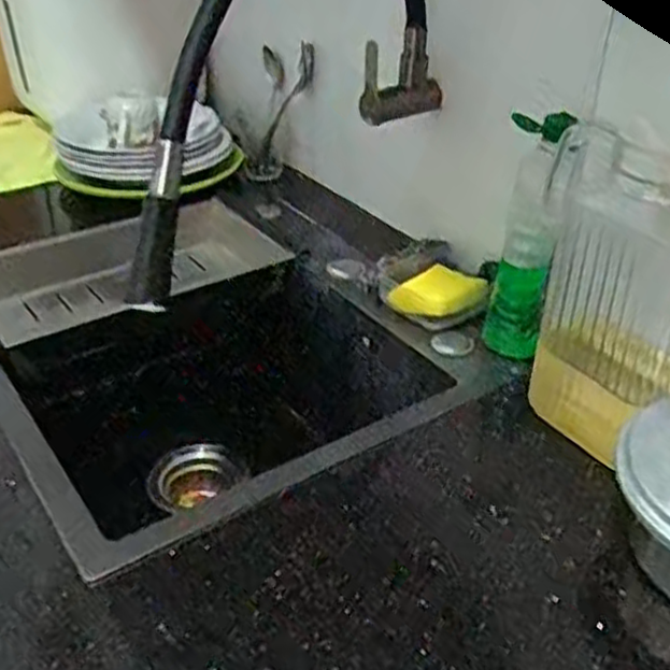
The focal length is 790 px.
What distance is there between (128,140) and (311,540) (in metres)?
0.621

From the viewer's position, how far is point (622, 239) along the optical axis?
0.572 meters

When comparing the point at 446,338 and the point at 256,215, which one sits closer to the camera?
the point at 446,338

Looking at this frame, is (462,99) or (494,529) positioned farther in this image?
(462,99)

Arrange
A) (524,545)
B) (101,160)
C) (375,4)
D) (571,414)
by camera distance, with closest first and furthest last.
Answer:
(524,545) < (571,414) < (375,4) < (101,160)

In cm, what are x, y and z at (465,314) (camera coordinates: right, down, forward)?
(13.1, -2.1, 79.4)

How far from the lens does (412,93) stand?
0.810 m

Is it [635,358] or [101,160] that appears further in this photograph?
[101,160]

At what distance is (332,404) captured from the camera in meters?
1.000

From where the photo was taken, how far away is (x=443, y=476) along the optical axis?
2.026 feet

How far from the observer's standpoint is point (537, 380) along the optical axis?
653 mm

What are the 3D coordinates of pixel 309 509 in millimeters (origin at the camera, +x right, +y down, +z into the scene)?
(-19, 128, 585)

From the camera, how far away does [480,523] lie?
0.581 meters

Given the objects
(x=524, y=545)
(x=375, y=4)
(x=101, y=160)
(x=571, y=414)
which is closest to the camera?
(x=524, y=545)

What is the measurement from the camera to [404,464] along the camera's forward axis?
62.3 cm

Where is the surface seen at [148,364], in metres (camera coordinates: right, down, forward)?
(-0.210, 0.033, 0.911)

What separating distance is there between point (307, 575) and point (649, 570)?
0.237 metres

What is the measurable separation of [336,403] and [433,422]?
334mm

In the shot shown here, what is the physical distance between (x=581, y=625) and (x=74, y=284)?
2.214 feet

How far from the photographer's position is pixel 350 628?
514mm

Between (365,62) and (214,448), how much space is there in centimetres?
47.6

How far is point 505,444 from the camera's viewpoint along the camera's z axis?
2.155ft

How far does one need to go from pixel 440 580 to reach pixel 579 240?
0.864ft
